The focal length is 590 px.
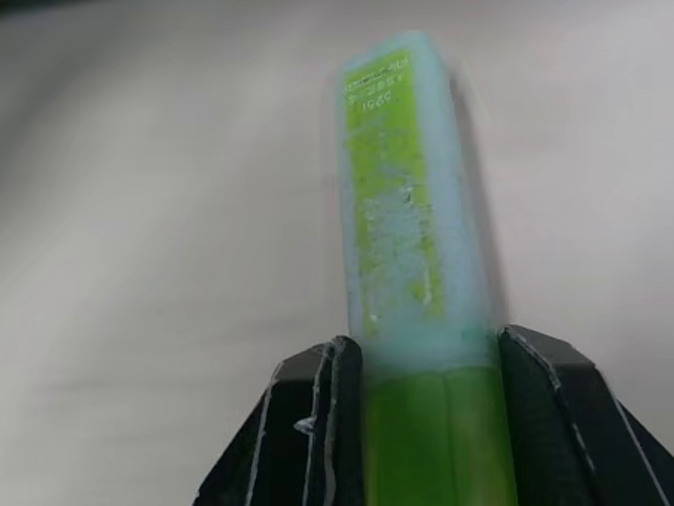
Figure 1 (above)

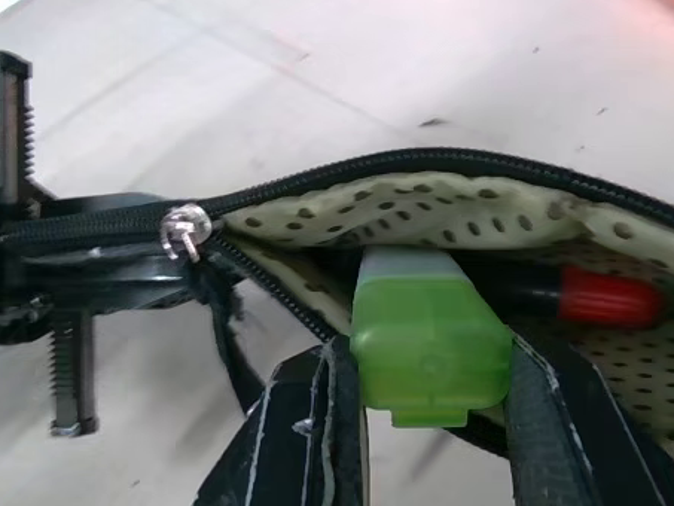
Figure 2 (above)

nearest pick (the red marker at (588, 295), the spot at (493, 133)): the red marker at (588, 295)
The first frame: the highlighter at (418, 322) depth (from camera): 4 inches
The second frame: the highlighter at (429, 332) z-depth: 4 inches
